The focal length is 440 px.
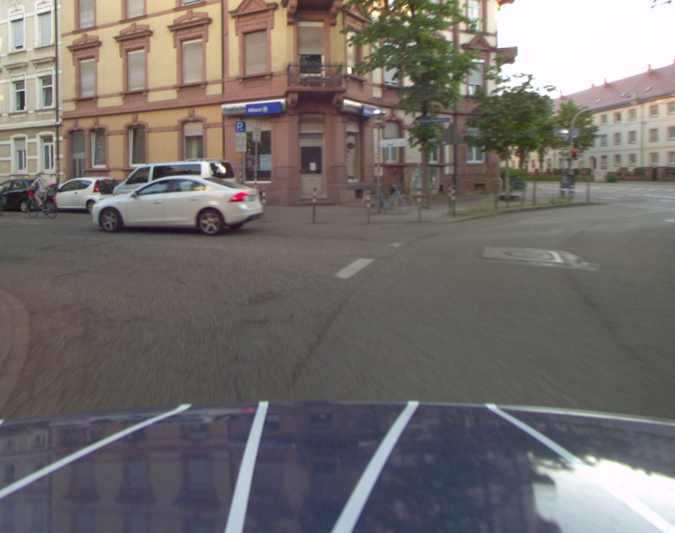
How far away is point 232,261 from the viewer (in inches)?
313

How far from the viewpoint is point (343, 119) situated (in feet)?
58.7

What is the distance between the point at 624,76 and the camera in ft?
233

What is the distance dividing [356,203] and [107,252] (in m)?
12.2

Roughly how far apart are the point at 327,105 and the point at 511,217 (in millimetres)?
7876

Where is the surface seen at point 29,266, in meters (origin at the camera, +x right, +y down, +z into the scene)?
(-5.59, 0.06, 7.39)

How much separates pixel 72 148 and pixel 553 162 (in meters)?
81.3

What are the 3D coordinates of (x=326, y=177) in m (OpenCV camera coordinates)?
(-0.49, -3.61, 17.88)

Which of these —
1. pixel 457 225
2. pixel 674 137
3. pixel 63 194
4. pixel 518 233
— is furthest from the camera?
pixel 674 137

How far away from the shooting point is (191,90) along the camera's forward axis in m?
18.2

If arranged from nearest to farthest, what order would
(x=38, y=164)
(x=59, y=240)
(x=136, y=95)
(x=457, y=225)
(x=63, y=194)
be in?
(x=59, y=240)
(x=457, y=225)
(x=63, y=194)
(x=136, y=95)
(x=38, y=164)

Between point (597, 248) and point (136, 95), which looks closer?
point (597, 248)

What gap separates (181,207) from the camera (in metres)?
10.2

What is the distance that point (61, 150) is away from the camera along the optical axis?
2125 centimetres

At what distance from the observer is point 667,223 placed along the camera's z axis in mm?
14827

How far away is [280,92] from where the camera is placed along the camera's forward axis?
1682 cm

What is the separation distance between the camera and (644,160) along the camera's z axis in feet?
206

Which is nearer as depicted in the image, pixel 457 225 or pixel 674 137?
pixel 457 225

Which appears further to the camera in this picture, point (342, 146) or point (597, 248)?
point (342, 146)

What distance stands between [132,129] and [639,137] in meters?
66.0

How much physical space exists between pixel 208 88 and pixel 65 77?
9.37m

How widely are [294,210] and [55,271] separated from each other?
10.8 meters

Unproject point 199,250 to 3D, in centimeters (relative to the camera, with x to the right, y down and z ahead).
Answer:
(-287, -30, 894)
